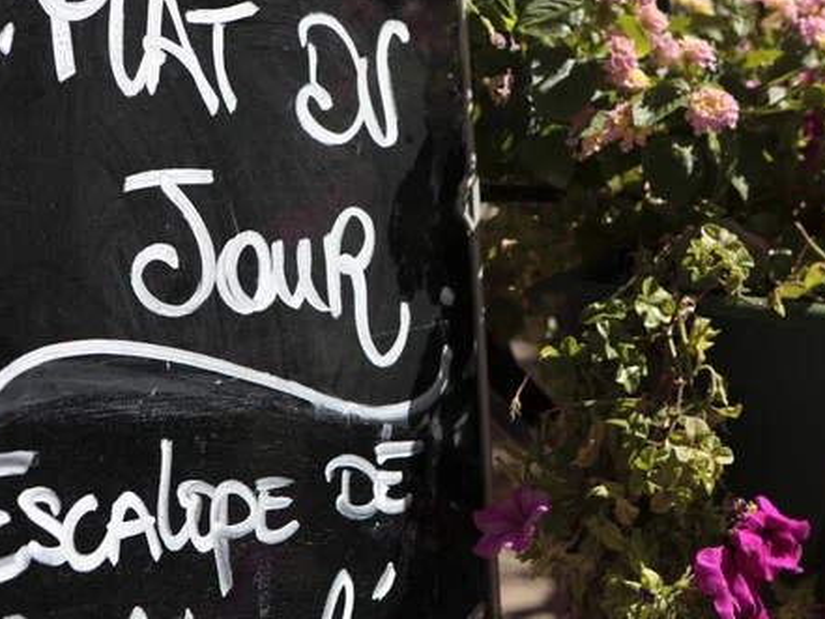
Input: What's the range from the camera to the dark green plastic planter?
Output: ~1.36 m
